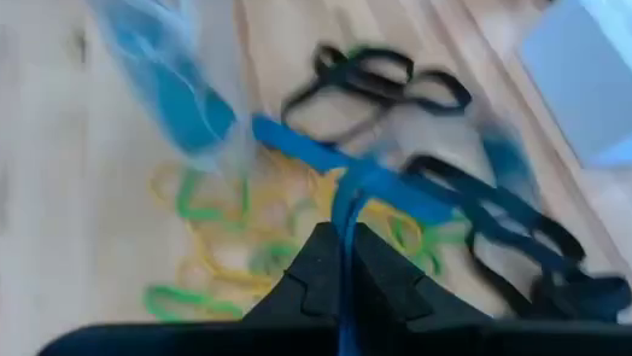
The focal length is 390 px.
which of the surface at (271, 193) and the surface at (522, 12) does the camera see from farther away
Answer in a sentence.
Comparing how far the surface at (271, 193) and the surface at (522, 12) are from the camera, the farther is the surface at (522, 12).
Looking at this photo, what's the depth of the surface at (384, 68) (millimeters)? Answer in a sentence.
From the lens, the surface at (384, 68) is about 365 mm away.
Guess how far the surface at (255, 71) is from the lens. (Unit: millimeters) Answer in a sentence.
The distance from the camera to the surface at (255, 71) comes out to 325 mm.
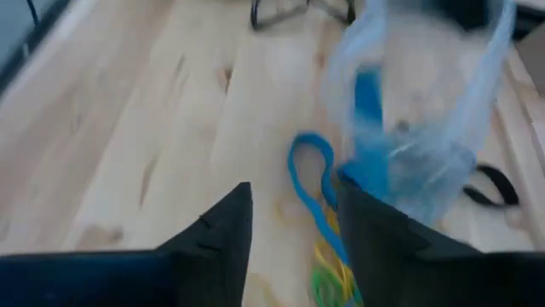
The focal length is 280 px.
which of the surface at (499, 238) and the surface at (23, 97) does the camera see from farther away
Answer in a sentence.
Comparing how far the surface at (499, 238) and the surface at (23, 97) are from the camera, the farther is the surface at (499, 238).
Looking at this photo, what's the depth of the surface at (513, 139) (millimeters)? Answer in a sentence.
From the lens, the surface at (513, 139) is about 341 mm away.
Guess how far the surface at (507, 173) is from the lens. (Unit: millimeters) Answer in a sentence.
The distance from the camera to the surface at (507, 173) comes out to 314 mm.
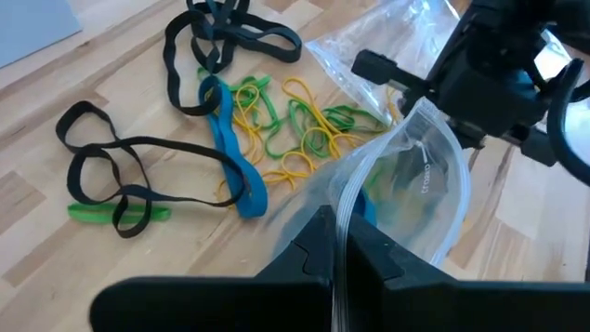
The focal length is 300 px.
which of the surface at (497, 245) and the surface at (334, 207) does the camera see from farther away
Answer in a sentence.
Comparing how far the surface at (497, 245) and the surface at (334, 207) are from the camera, the farther is the surface at (497, 245).
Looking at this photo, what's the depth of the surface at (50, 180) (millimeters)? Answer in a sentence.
From the lens, the surface at (50, 180) is about 271 mm away.
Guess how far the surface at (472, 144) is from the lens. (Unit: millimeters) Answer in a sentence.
The distance from the camera to the surface at (472, 144) comes out to 258 mm.
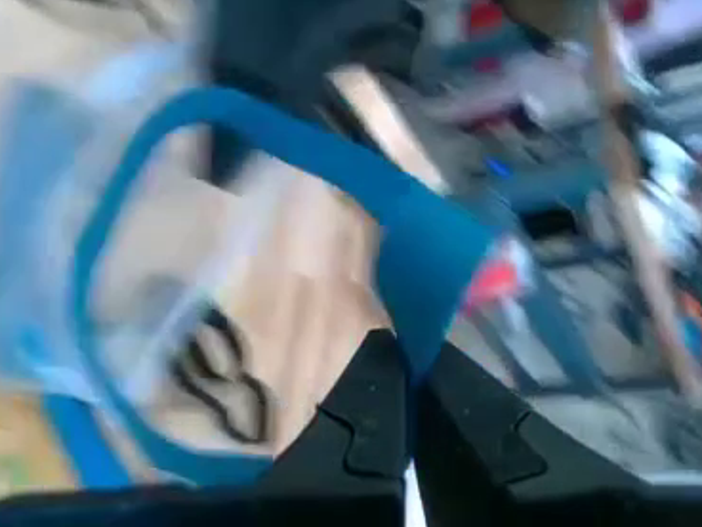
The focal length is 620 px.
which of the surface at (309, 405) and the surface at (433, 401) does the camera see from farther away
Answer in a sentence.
Comparing how far the surface at (309, 405) and the surface at (433, 401) are from the camera, the farther is the surface at (309, 405).
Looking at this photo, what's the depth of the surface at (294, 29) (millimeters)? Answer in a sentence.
From the lens, the surface at (294, 29) is about 175 mm away.
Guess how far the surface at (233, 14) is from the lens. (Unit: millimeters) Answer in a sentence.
The distance from the camera to the surface at (233, 14) comes out to 176 mm.
